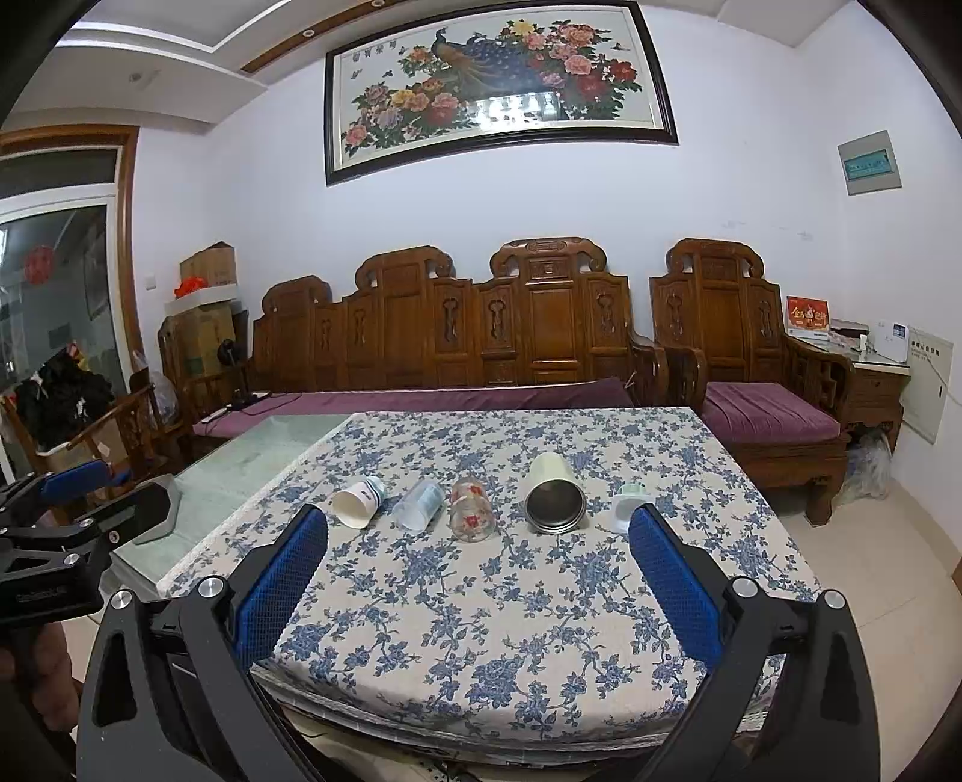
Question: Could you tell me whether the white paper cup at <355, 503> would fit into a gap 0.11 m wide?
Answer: yes

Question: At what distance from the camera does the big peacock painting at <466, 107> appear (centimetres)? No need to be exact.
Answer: ~138 cm

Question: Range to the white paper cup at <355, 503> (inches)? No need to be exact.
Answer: ~22 in

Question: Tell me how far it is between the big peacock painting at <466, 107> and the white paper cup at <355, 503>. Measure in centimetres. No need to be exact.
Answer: ~182 cm

